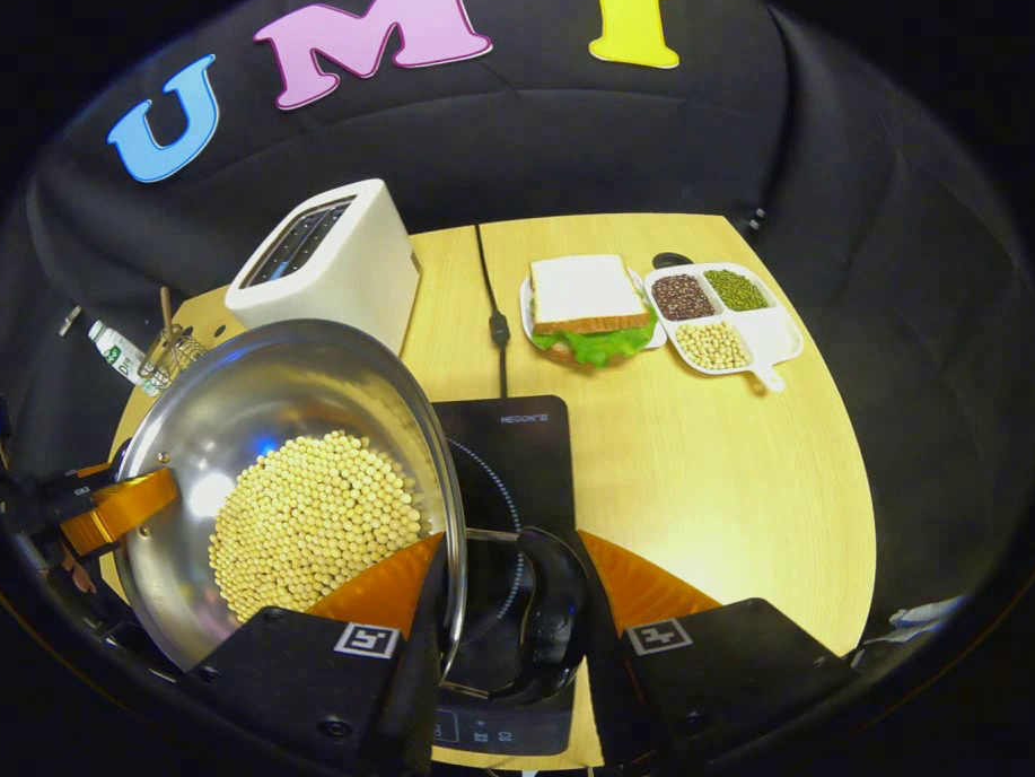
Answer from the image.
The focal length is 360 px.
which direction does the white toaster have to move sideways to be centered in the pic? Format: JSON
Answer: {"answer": "right"}
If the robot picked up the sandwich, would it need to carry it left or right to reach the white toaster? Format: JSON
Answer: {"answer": "left"}
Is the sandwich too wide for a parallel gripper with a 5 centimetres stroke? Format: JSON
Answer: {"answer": true}
